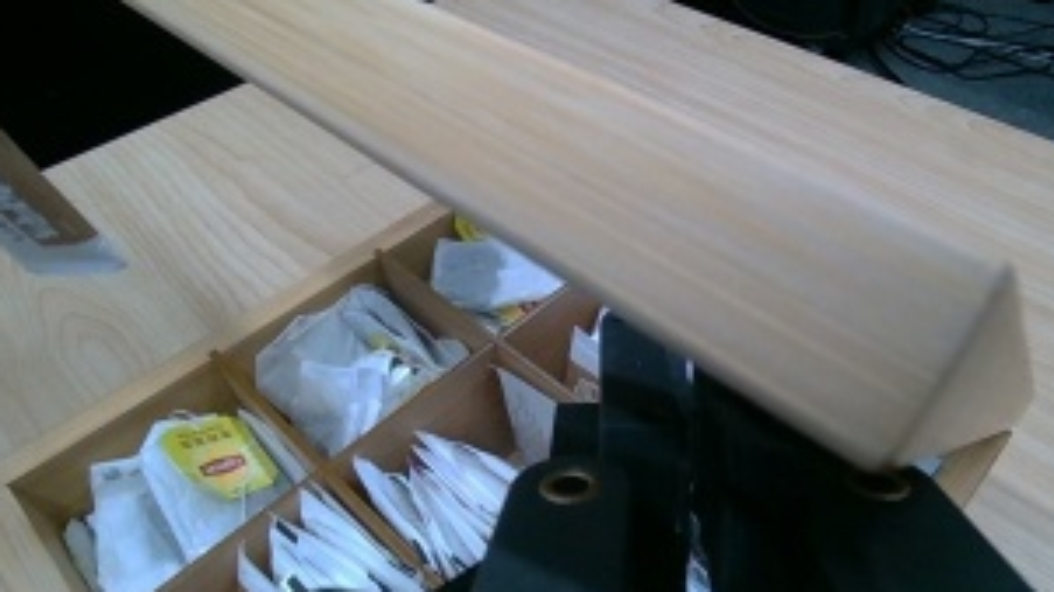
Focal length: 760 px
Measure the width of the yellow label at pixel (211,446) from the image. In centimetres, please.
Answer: 2.3 centimetres
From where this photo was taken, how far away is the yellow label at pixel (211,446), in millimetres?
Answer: 248 millimetres
